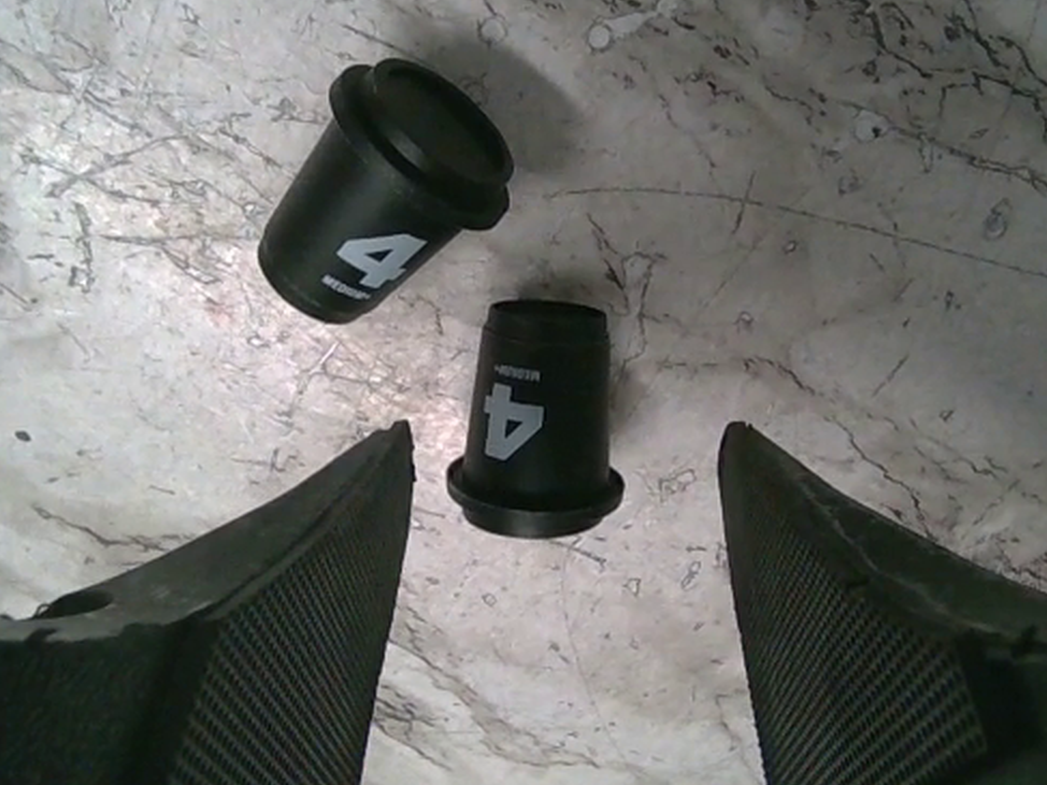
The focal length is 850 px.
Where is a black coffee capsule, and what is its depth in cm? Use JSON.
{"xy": [409, 166], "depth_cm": 13.5}
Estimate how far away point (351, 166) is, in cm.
13.8
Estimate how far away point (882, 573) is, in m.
0.084
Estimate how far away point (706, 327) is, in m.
0.185
